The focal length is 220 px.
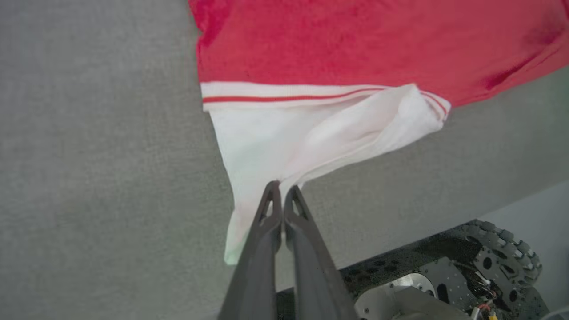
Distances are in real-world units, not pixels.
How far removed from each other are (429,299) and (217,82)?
1.416 ft

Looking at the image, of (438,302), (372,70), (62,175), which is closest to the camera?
(62,175)

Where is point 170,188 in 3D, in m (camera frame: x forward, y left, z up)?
(0.152, 0.079, -0.025)

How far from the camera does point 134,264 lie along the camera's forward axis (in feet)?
0.480

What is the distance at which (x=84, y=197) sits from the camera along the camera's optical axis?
0.458 ft

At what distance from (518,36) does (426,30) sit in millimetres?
143

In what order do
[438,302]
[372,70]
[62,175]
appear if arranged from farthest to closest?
[438,302] > [372,70] > [62,175]

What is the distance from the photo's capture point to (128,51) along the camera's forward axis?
14.7 centimetres

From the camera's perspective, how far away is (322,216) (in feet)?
0.605

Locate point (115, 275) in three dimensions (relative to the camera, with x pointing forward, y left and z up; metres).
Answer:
(0.144, 0.114, -0.083)

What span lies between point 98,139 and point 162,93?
0.052m

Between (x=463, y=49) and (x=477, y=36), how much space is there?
30 millimetres

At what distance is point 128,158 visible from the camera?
0.480 ft

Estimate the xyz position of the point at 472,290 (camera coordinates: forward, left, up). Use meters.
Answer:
(0.426, -0.390, -0.281)

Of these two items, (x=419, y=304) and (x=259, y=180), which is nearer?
(x=259, y=180)

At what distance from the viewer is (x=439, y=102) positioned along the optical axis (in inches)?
8.34

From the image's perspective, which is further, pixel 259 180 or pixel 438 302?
pixel 438 302

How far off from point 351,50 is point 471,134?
15.3 centimetres

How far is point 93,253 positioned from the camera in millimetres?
140

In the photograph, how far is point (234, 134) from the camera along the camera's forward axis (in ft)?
0.532

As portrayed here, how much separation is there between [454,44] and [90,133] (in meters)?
0.336

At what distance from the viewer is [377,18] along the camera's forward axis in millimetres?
200

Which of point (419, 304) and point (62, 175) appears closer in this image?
point (62, 175)
